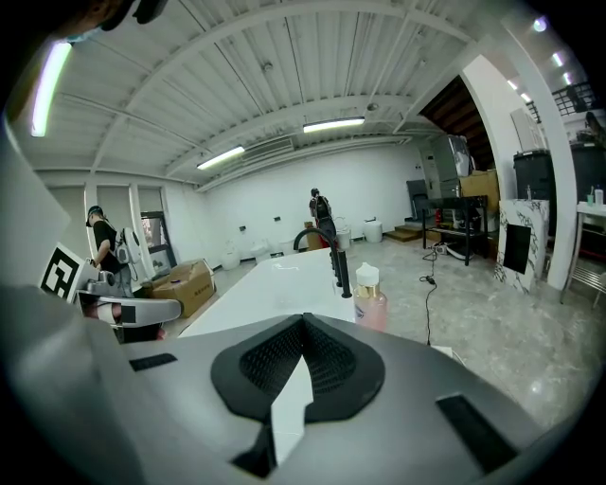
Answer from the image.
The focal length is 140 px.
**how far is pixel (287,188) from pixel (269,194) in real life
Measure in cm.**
Approx. 53 cm.

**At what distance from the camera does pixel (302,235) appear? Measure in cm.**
Approx. 64 cm.

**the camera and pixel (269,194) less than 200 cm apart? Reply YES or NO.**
NO.

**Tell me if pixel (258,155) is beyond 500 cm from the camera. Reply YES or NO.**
NO.

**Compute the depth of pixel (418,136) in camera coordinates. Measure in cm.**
Approx. 292 cm.

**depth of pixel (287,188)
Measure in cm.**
Approx. 365 cm.

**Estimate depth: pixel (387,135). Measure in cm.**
Approx. 278 cm.

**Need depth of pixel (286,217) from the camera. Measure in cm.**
Approx. 380 cm.

